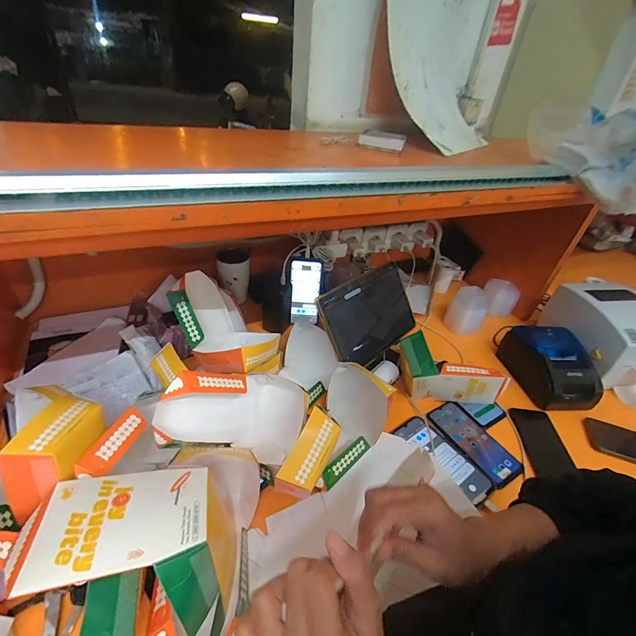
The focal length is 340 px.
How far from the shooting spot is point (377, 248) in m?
0.98

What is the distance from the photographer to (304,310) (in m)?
0.84

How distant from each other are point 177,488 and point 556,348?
75.3 cm

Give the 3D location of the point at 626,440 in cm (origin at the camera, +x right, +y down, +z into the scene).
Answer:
(57.7, 22.9, 63.0)

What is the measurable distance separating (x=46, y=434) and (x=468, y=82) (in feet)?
3.81

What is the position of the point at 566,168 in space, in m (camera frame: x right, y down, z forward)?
(0.460, -0.277, 0.622)

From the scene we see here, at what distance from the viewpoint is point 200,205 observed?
14.22 inches

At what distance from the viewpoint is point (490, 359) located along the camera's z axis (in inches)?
31.83

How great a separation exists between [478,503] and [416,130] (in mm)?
732

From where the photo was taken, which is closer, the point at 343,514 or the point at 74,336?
the point at 343,514

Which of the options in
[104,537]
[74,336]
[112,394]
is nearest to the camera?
[104,537]

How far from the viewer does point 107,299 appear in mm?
812

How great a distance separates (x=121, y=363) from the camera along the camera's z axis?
666mm

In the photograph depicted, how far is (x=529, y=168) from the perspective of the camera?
59.3 cm

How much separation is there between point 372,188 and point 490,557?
0.42 meters

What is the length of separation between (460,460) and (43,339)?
0.86 metres

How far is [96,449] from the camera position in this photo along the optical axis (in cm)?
40.9

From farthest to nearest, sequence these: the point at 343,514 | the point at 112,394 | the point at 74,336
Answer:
the point at 74,336 > the point at 112,394 > the point at 343,514

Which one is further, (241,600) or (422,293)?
(422,293)

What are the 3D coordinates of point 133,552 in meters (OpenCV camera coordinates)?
(-0.172, 0.217, 0.312)

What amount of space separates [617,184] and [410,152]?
372 mm

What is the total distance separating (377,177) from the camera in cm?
46.4

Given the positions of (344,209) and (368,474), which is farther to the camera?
(368,474)
